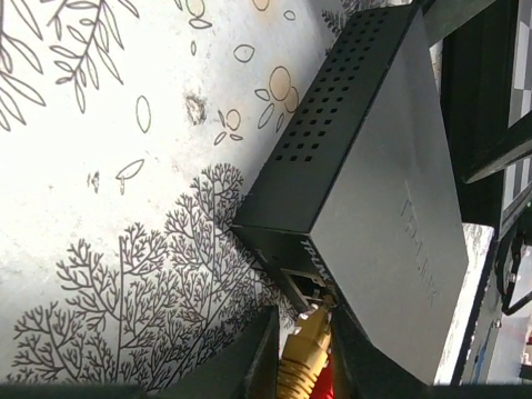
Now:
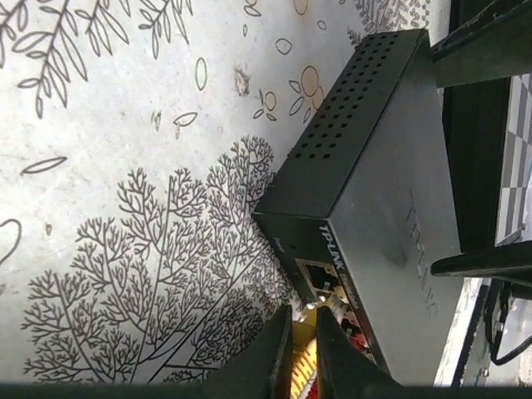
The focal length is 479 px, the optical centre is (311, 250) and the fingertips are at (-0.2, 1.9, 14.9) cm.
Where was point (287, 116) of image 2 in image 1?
[255, 130]
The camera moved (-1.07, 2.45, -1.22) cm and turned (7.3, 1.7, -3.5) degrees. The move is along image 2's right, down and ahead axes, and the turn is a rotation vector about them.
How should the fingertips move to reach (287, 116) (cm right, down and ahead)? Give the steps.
Same point in image 1: (255, 130)
Lens distortion: small
With the camera's turn undone = (255, 130) rotated by (-7.3, -1.7, 3.5) degrees = (247, 189)
Disparity in y = 189 - 116 = 73 px
Pixels from centre = 189 - 250 = -61 px
Depth = (focal length * move down - pixels from centre * move ahead) / disparity = (479 * 2.45 - (-61) * (-1.22)) / 73 = (1173.55 - 74.42) / 73 = 1099.13 / 73 = 15.1 cm
Right of the camera = (x - centre x) * depth / focal length = (287 - 311) * 15.1 / 479 = -0.8 cm
Down from the camera = (y - centre y) * depth / focal length = (116 - 250) * 15.1 / 479 = -4.2 cm
Offset = (right, down, depth) - fingertips = (-0.8, -4.2, 15.1) - (-0.2, 1.9, 14.9) = (-0.6, -6.1, 0.2) cm
Between the fingers? no
